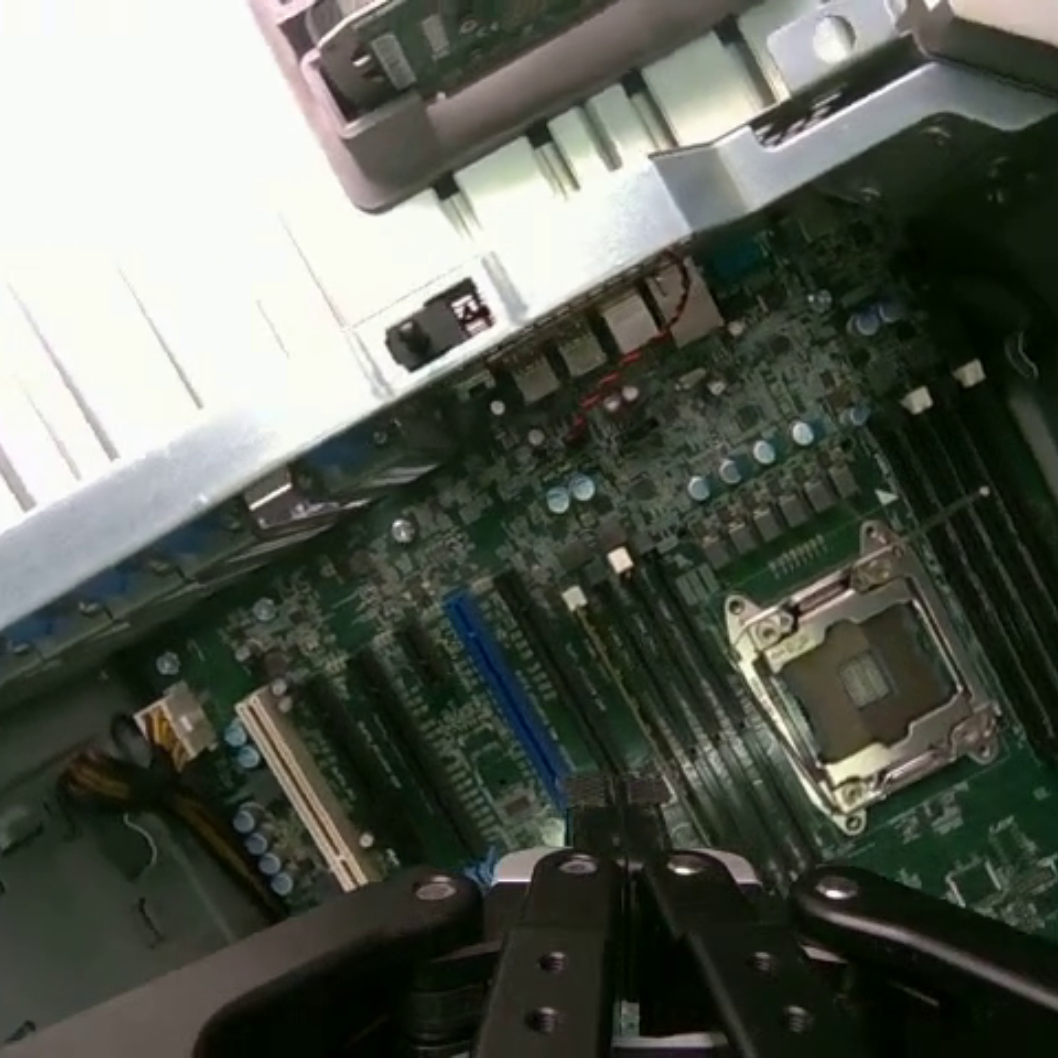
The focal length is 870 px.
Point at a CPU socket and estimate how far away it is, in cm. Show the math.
Location: (856, 662)
Endpoints: (813, 583), (919, 779)
Size in pixels = sqrt((919 - 813)^2 + (779 - 583)^2) = 223 px
Physical size ≈ 8.5 cm
Distance from the camera = focal length * physical size / size in pixels = 870 * 8.5 / 223 = 33.2 cm
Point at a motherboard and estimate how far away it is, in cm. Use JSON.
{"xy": [737, 560], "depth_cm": 31.9}
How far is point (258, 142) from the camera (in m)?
0.32
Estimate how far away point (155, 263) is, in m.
0.33
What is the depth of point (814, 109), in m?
0.18
